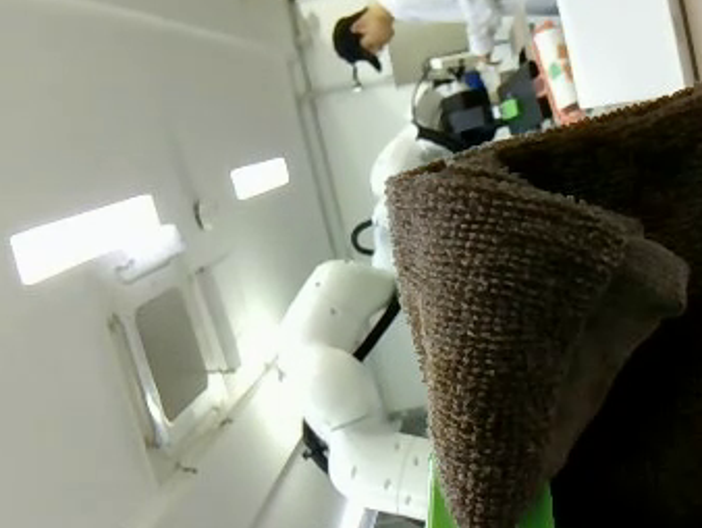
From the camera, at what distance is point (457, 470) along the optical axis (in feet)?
0.386

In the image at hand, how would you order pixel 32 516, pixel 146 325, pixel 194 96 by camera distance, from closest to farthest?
pixel 32 516 < pixel 146 325 < pixel 194 96

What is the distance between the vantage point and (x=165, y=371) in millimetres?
3224

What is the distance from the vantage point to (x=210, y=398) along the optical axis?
3554 millimetres

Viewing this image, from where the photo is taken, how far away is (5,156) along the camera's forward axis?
2467 millimetres

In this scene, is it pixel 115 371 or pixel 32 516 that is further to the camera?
pixel 115 371

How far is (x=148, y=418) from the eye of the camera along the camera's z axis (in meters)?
2.981

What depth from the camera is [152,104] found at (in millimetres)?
3681

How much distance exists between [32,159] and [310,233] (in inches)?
129.27

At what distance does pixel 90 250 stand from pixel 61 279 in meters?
0.262

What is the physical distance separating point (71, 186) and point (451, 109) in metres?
2.129

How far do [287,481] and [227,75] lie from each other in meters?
2.557

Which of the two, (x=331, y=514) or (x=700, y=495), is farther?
(x=331, y=514)

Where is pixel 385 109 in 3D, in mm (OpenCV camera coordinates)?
(253, -1212, 5861)

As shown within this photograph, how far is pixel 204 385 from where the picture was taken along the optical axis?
139.29 inches

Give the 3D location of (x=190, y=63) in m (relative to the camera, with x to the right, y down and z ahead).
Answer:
(-0.955, -1.151, 4.248)

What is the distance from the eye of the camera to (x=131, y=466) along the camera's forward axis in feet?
9.061

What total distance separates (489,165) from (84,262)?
2906mm

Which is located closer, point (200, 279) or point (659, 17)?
point (659, 17)

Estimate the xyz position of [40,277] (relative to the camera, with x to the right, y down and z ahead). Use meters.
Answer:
(-1.104, 0.047, 2.537)

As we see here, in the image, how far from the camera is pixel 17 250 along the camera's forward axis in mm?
2440

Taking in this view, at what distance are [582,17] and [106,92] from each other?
9.852ft

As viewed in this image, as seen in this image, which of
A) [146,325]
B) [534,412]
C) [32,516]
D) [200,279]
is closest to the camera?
[534,412]
